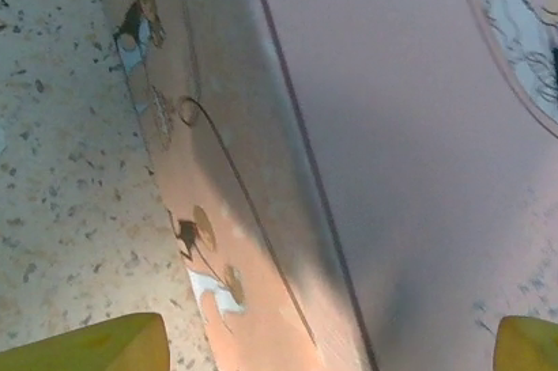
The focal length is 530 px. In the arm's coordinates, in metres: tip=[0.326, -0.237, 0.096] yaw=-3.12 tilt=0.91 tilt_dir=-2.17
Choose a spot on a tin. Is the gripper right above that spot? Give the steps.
Tin: pixel (432, 95)
Where the gripper would land: (328, 344)
Offset right in the picture ≈ 0.027 m
Offset up in the picture ≈ 0.051 m
Picture right, in the arm's axes = (cos(yaw), sin(yaw)) = (cos(-3.12), sin(-3.12)) = (-1.000, -0.022)
Picture up, in the arm's axes = (-sin(yaw), cos(yaw)) = (0.022, -1.000)
Move = offset right · picture right + offset up · picture up = 0.027 · (-1.000, -0.022) + 0.051 · (0.022, -1.000) = (-0.026, -0.052) m
Goal = tip + move = (0.326, -0.237) + (-0.026, -0.052) = (0.300, -0.289) m
Length of the move = √((-0.026)² + (-0.052)²) = 0.058 m
Lined up (within 0.02 m)? 0.058 ≥ 0.02, so no
